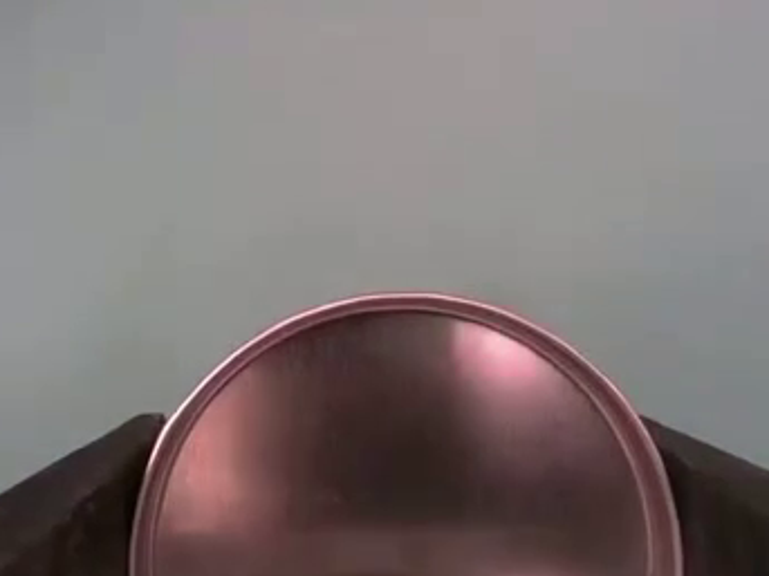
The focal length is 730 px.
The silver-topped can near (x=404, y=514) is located 2 centimetres from the end effector's fingertips.
